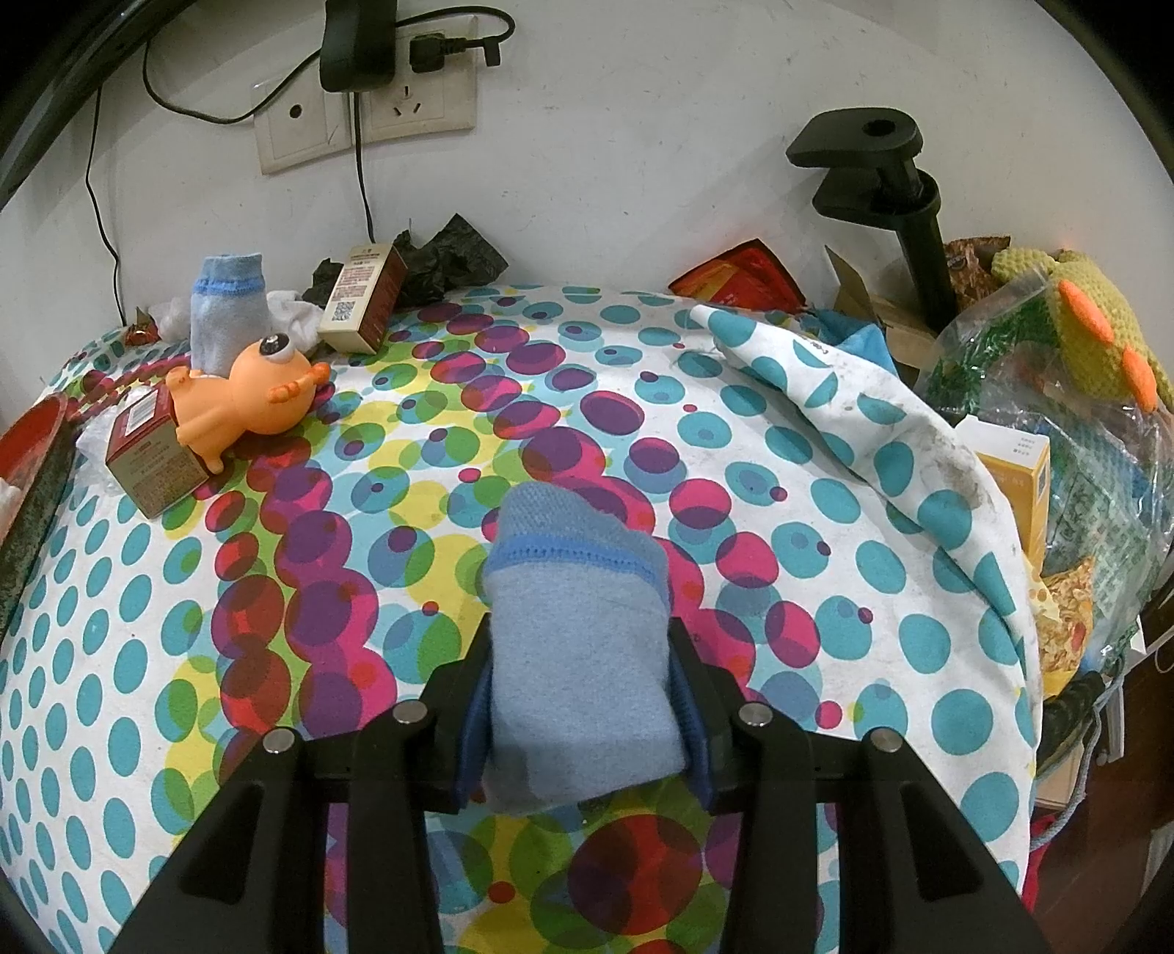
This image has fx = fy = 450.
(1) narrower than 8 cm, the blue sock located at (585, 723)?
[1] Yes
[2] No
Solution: [1]
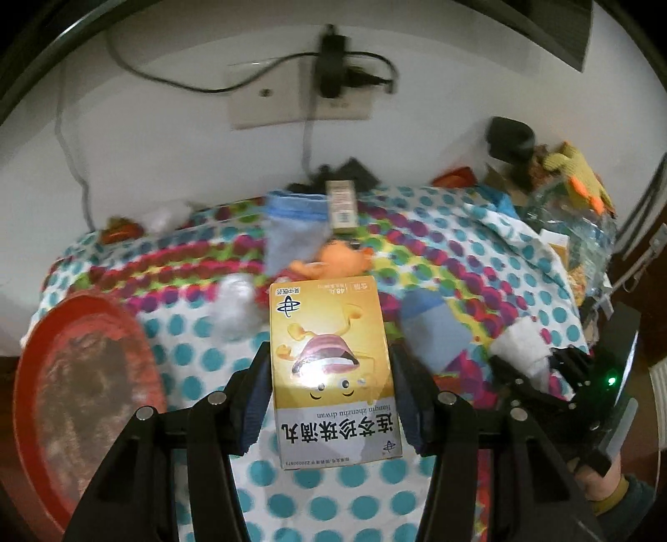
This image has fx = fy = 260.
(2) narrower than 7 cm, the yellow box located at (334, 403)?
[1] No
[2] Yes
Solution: [2]
